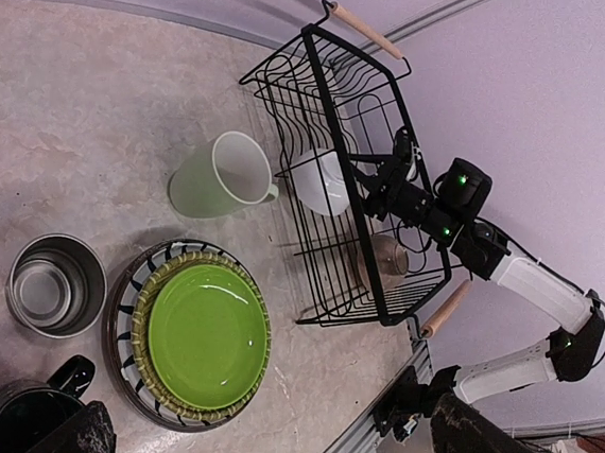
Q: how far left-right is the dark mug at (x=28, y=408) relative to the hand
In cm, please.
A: 16.5 left
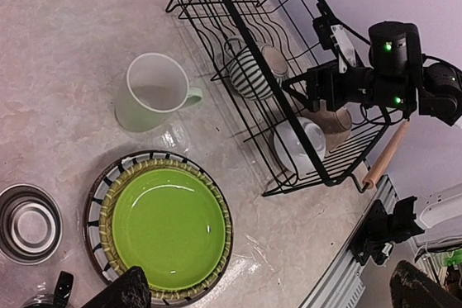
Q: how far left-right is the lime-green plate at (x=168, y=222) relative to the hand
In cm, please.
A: 12.1 left
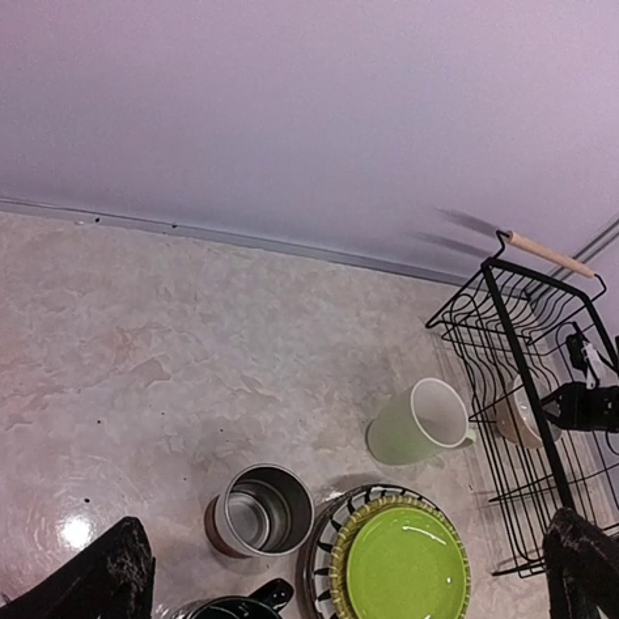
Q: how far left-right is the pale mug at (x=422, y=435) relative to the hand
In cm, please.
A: 8.4 right
